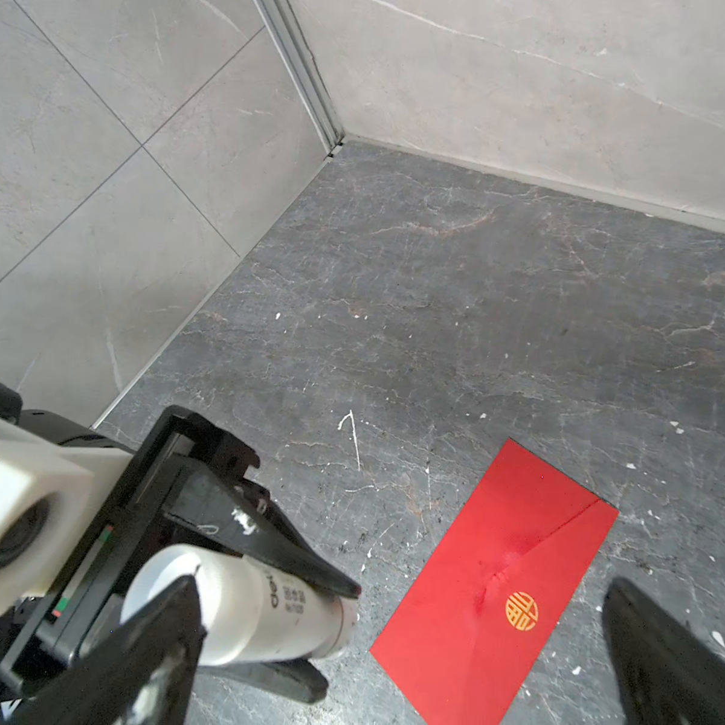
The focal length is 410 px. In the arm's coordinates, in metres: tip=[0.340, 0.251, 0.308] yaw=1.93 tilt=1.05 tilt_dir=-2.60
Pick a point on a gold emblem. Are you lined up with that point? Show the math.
Gold emblem: pixel (521, 612)
Going straight down, the gripper lands at: (502, 619)
Error right in the image: about 0.016 m
Error up in the image: about 0.005 m
Image right, in the arm's axes = (cos(yaw), sin(yaw)) = (cos(1.93), sin(1.93)) = (-0.352, 0.936)
Image up, in the arm's axes = (-sin(yaw), cos(yaw)) = (-0.936, -0.352)
Move = error right * image right + error up * image up = 0.016 * (-0.352, 0.936) + 0.005 * (-0.936, -0.352) = (-0.010, 0.013) m
Goal = tip + move = (0.340, 0.251) + (-0.010, 0.013) = (0.330, 0.264) m
Length of the move = sqrt((-0.010)^2 + 0.013^2) = 0.016 m
Lined up (within 0.02 m)? 0.016 < 0.02, so yes
